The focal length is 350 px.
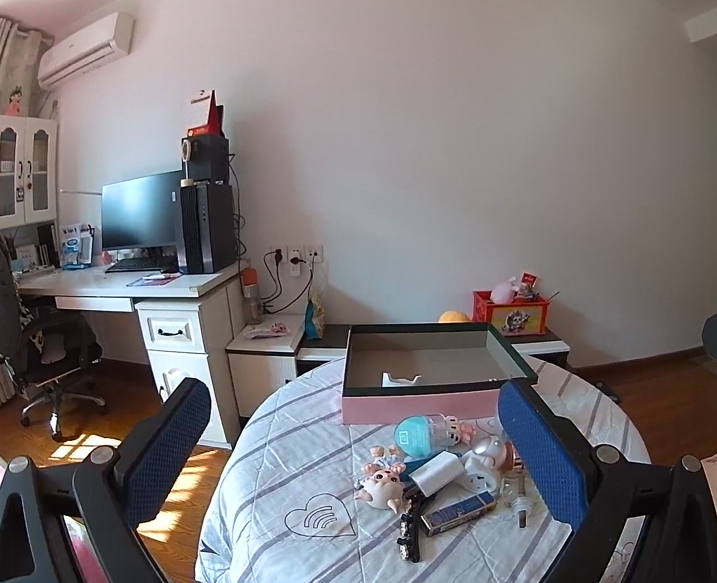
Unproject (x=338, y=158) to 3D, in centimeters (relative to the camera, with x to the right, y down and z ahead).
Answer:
(-9.2, -61.5, 152.9)

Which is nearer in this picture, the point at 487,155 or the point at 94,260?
the point at 487,155

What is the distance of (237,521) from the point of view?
0.289m

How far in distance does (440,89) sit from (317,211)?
0.852m

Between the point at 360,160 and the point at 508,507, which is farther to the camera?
the point at 360,160

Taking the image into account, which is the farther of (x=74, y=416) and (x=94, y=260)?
(x=94, y=260)

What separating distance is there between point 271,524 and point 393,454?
0.153 m

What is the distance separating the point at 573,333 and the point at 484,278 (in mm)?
684

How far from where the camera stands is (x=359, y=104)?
4.802 feet

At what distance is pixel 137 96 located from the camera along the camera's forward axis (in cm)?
146.1

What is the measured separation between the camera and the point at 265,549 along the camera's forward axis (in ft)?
0.829

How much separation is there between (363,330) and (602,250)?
5.445ft

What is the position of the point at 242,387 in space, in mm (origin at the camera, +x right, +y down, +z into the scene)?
(-503, 418, 1412)

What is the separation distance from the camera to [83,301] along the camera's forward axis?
1.160m

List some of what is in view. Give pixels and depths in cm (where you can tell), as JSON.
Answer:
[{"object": "white desk", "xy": [133, 283], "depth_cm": 122.5}, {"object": "black office chair", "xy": [38, 338]}]

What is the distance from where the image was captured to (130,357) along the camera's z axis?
1873 millimetres

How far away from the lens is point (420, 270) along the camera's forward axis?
5.400ft

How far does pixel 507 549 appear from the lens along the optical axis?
0.765ft
